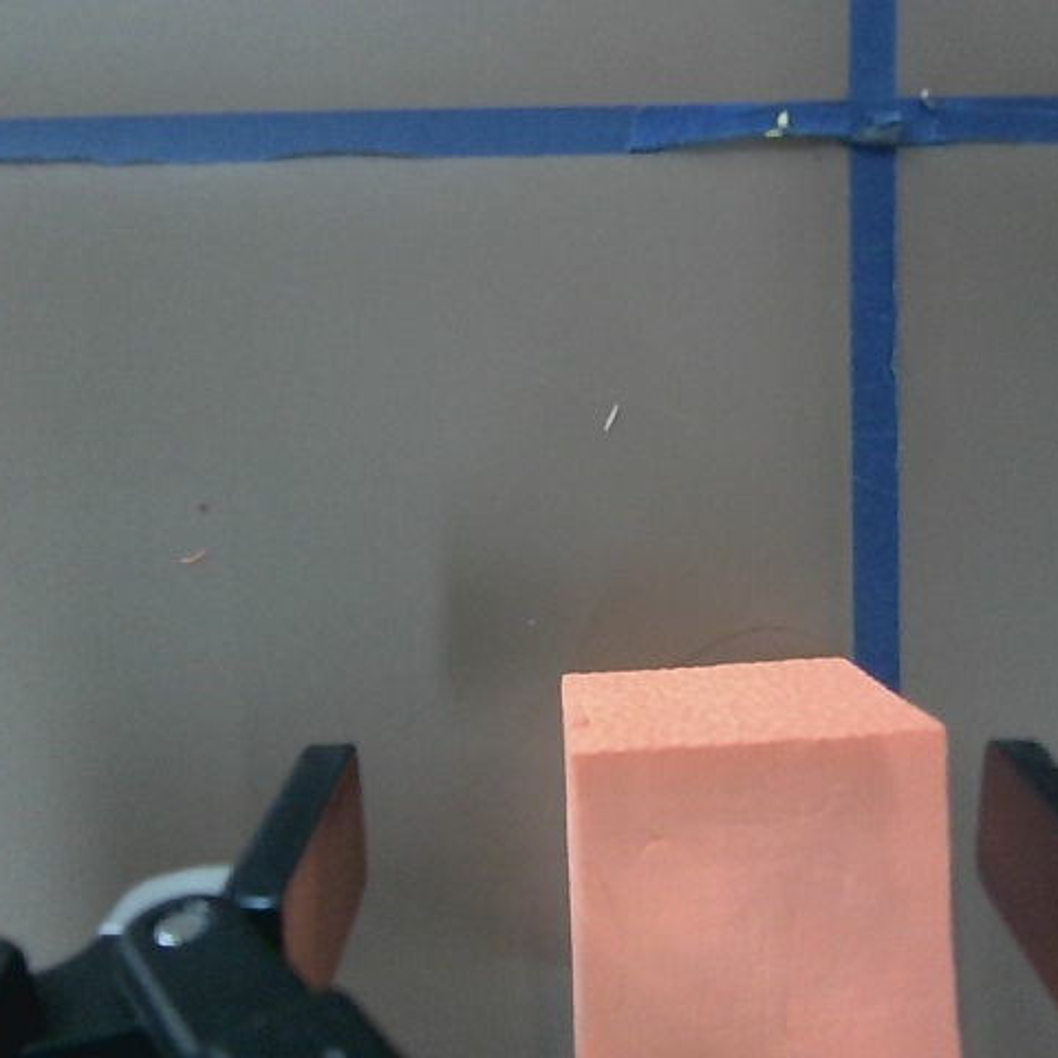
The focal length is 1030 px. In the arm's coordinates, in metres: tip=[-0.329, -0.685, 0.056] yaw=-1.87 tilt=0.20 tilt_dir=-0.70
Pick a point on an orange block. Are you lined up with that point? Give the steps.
Orange block: pixel (759, 805)
Where the gripper would land: (667, 775)
Offset right in the picture: about 0.013 m
Offset up in the picture: about -0.003 m
Picture right, in the arm's axes = (cos(yaw), sin(yaw)) = (cos(-1.87), sin(-1.87)) = (-0.295, -0.956)
Picture up, in the arm's axes = (-sin(yaw), cos(yaw)) = (0.956, -0.295)
Move = offset right * picture right + offset up * picture up = 0.013 * (-0.295, -0.956) + (-0.003) * (0.956, -0.295) = (-0.007, -0.012) m
New position = tip + move = (-0.329, -0.685) + (-0.007, -0.012) = (-0.336, -0.697) m
Length of the move = sqrt((-0.007)^2 + (-0.012)^2) = 0.014 m
Lined up (within 0.02 m)? 0.014 < 0.02, so yes
